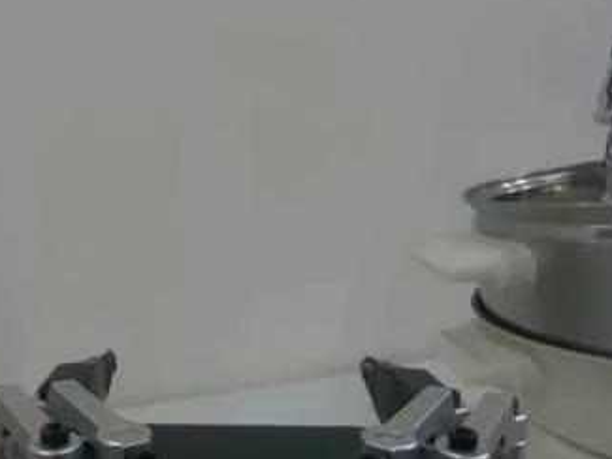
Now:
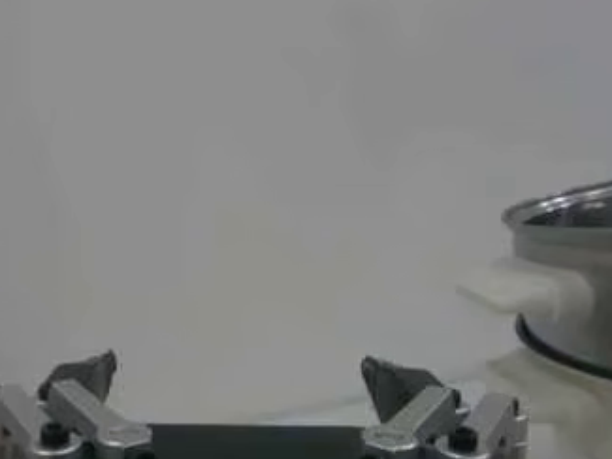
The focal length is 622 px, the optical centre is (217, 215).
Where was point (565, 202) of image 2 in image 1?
[526, 184]
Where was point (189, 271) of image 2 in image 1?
[169, 242]
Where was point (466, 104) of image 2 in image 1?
[447, 88]
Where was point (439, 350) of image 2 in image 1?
[411, 328]
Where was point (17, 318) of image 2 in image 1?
out of view
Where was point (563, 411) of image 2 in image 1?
[508, 376]
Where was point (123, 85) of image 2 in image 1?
[110, 55]
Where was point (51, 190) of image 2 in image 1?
[36, 157]
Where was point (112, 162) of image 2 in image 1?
[97, 131]
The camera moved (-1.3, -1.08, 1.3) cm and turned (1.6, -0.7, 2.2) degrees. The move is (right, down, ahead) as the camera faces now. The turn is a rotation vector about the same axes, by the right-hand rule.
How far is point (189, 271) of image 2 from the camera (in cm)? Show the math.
Same point in image 1: (169, 242)
Lens distortion: small
With the camera's turn undone = (169, 242) rotated by (-1.6, 0.7, -2.2) degrees = (178, 261)
Shift in x = 178 − 189 = -11 px
Pixels from centre = 178 − 217 = -39 px
Depth = (focal length × move right − pixels from centre × move ahead) ÷ shift = (622 × (-1.3) − (-39) × 1.3) ÷ (-11) = (-808.6 − (-50.7)) ÷ (-11) = -757.9 ÷ (-11) = 68.9 cm
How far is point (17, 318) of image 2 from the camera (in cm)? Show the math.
Same point in image 1: out of view, so can't triangulate
Estimated depth ≈ 69.7 cm
